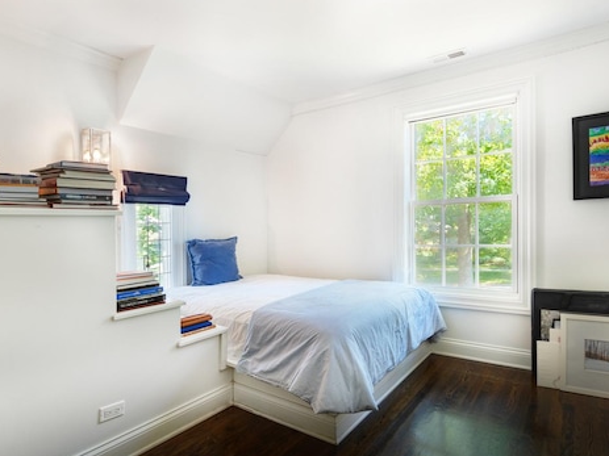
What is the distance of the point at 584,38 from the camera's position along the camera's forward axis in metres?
2.71

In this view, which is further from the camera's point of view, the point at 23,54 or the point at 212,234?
the point at 212,234

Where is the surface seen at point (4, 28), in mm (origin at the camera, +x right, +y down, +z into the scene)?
(-2058, -1372, 2484)

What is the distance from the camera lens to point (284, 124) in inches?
171

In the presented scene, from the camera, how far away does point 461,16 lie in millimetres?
2472

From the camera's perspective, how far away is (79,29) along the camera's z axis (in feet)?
8.59

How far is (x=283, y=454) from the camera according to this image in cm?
191

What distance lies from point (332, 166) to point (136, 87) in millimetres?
2054

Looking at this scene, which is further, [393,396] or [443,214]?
[443,214]

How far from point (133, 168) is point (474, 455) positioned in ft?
10.9

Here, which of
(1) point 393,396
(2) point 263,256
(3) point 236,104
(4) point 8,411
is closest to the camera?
(4) point 8,411

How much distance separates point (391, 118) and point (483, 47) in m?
0.98

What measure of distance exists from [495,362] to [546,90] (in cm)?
231

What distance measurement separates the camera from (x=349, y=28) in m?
2.62

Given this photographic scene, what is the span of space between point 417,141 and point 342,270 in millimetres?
1567

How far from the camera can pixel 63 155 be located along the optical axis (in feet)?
9.22

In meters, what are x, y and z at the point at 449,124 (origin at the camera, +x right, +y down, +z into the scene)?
(1.39, -1.00, 3.41)

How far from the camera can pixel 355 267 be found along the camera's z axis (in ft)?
12.7

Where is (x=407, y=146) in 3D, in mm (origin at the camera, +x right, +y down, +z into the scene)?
(1034, -820, 3577)

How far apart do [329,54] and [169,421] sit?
116 inches

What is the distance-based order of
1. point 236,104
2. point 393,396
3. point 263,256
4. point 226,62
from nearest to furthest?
point 393,396 < point 226,62 < point 236,104 < point 263,256

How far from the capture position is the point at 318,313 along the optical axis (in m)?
2.24
